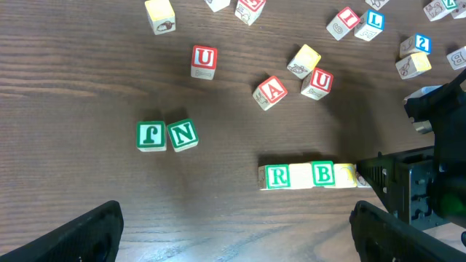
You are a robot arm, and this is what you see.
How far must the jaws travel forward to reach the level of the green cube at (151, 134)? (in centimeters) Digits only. 16.3
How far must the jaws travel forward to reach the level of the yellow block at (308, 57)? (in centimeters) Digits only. 26.3
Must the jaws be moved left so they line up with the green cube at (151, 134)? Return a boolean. true
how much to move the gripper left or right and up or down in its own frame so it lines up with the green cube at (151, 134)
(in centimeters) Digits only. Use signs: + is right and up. [-9.2, -4.6]
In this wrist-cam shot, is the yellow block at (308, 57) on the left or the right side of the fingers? right
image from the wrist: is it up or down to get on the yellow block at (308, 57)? up
